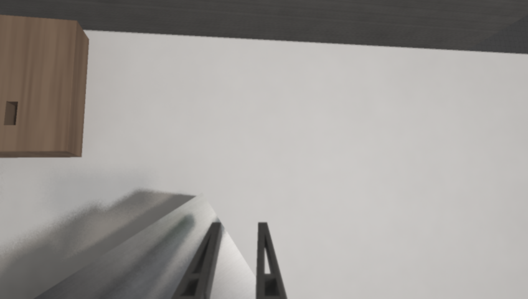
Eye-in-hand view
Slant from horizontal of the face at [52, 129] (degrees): 0°
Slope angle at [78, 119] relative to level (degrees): 90°
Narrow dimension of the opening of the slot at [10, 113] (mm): 7 millimetres
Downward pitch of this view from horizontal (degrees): 74°
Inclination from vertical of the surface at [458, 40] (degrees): 0°
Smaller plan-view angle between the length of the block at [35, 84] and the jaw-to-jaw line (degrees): 88°
